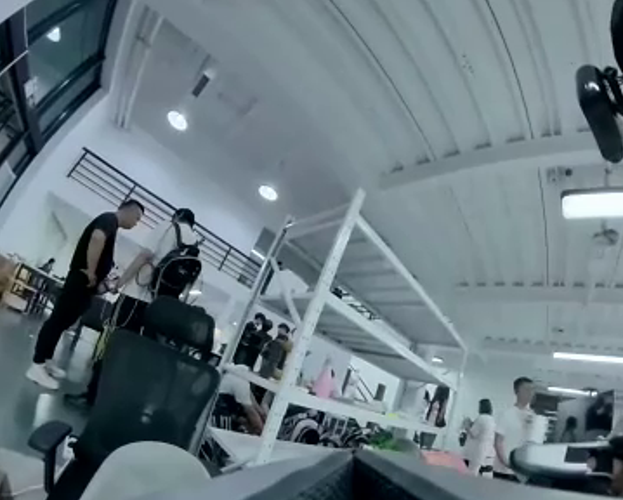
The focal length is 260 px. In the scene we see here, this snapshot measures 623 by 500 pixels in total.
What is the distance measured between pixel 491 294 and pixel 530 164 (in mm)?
2019

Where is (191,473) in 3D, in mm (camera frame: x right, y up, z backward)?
(-329, -527, -474)

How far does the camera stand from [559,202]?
1.580 metres

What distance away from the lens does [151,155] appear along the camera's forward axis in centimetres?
626.0

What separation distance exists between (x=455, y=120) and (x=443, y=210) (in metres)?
0.903

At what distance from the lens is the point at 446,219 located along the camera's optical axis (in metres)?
2.366

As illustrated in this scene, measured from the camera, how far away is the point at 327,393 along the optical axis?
3.377 ft

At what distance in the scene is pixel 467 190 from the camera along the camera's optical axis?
6.516ft

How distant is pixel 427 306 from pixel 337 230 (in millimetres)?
883

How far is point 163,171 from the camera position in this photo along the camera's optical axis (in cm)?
639.0

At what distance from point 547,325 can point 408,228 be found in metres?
2.793

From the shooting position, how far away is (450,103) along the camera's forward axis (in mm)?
1528

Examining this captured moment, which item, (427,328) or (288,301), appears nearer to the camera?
(288,301)

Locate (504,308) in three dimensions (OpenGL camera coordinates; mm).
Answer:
(2751, -696, -3054)

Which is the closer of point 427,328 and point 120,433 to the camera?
point 120,433

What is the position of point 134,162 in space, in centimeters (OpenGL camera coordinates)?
(-424.6, 229.8, -597.5)

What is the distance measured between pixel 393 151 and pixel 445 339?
171.2cm

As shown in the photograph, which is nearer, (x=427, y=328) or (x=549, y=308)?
(x=427, y=328)

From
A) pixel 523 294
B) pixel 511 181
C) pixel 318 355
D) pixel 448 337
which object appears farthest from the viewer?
pixel 318 355

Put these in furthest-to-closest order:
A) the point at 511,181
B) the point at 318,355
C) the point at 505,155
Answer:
the point at 318,355 > the point at 511,181 > the point at 505,155

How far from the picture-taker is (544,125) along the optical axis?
1.280m

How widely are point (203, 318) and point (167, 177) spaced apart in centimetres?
649.5

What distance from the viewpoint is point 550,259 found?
203.6 cm
